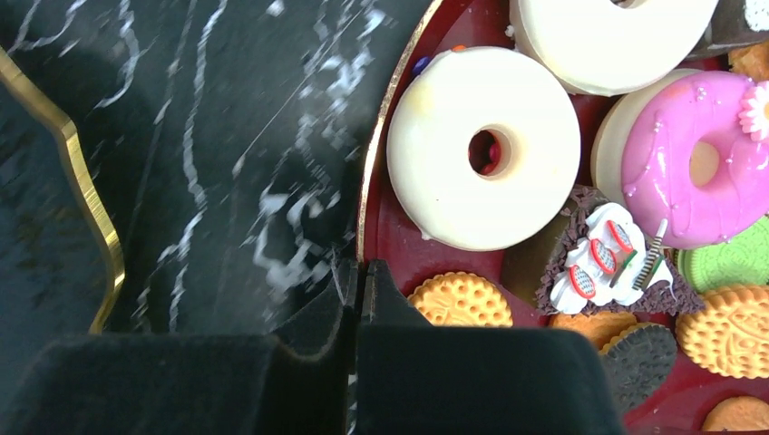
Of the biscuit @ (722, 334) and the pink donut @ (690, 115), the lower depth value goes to the pink donut.
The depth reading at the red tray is 14 centimetres.
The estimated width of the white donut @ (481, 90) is 7 centimetres.
